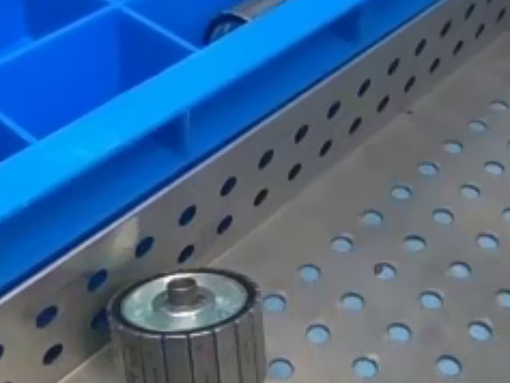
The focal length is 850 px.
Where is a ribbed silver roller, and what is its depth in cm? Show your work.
Pixel: (183, 328)
Edges: (118, 351), (263, 337)
Apparent span = √((263 - 118)² + (351 - 337)²) = 146 px
Actual span ≈ 3.5 cm
Depth = focal length · actual span / apparent span = 850 · 3.5 / 146 = 20.4 cm
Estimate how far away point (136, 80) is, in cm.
30.1
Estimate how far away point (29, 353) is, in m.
0.205
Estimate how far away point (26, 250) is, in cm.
22.1
